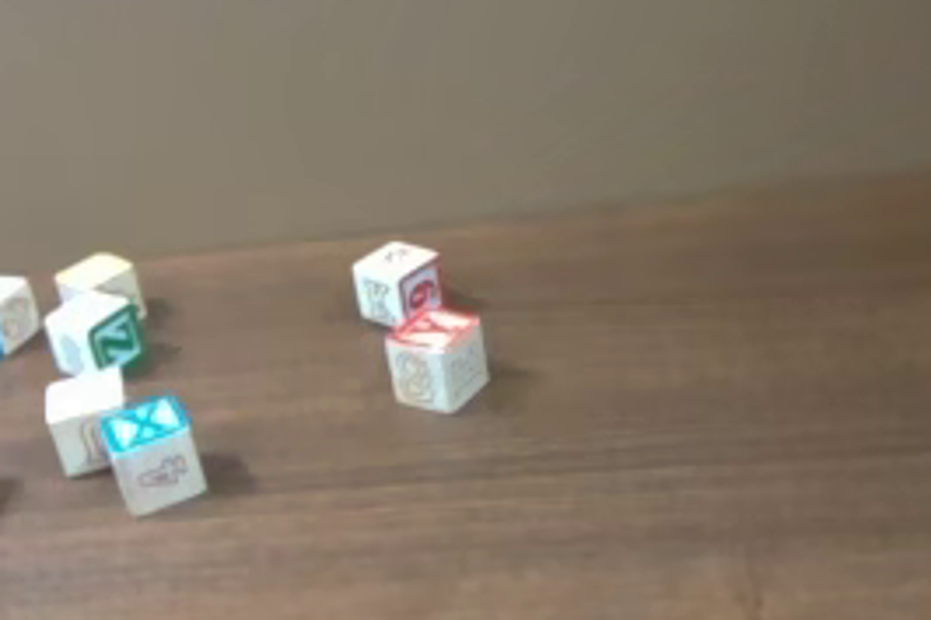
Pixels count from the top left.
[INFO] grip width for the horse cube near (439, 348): 4.1 centimeters
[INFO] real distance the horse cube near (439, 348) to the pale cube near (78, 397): 14.8 centimeters
